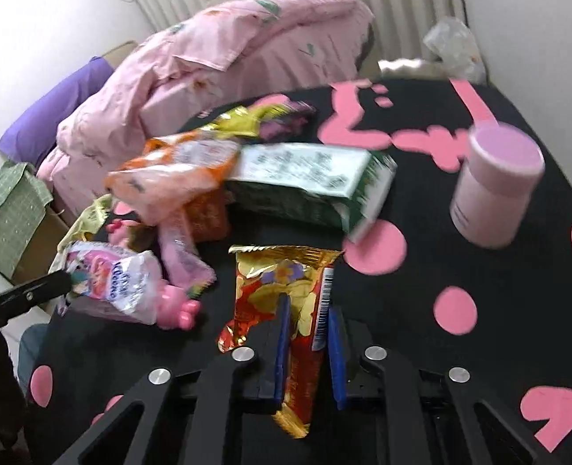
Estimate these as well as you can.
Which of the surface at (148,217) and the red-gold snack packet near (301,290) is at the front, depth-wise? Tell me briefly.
The red-gold snack packet near (301,290) is closer.
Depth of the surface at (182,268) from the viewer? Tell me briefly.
Roughly 190 mm.
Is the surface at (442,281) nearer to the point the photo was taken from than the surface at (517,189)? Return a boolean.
false
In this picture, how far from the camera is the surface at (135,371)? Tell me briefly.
I'd say 160 mm.
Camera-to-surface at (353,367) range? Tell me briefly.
74 mm or so.
